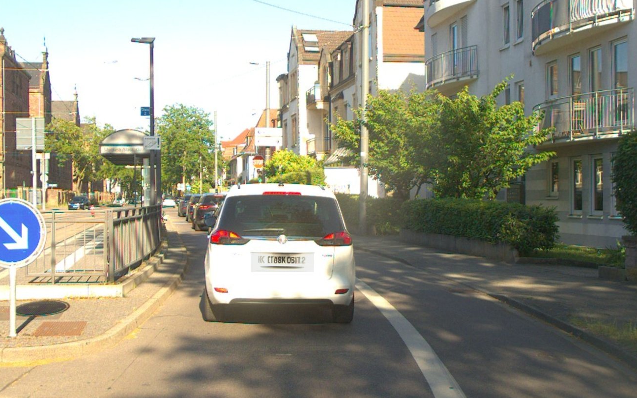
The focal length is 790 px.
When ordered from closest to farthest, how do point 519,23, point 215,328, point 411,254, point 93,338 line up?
1. point 93,338
2. point 215,328
3. point 411,254
4. point 519,23

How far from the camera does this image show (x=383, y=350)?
319 inches

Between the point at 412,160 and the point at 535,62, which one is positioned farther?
the point at 412,160

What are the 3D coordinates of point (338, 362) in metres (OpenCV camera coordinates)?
(0.19, 1.47, 7.50)

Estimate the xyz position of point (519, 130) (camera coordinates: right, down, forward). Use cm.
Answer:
(567, -183, 2269)

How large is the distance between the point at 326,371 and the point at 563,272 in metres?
9.21

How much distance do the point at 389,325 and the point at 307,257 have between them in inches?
54.5

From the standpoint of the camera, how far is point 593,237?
22043 millimetres

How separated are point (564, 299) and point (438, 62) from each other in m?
21.0

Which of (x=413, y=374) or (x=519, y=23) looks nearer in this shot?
(x=413, y=374)

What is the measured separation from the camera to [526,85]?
25730 millimetres

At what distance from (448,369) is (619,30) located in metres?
15.8

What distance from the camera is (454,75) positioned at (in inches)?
1272

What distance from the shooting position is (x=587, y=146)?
22294mm

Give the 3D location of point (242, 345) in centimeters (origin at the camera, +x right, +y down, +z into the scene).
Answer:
(-79, 146, 826)

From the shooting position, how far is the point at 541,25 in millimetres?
23159

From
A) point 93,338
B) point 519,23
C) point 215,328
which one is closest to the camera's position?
point 93,338

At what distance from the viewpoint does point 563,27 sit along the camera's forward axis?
23.4 meters

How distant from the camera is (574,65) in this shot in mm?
23216

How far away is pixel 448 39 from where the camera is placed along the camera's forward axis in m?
32.4

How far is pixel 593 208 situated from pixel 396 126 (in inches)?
326

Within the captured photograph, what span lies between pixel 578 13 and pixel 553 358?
1558 cm
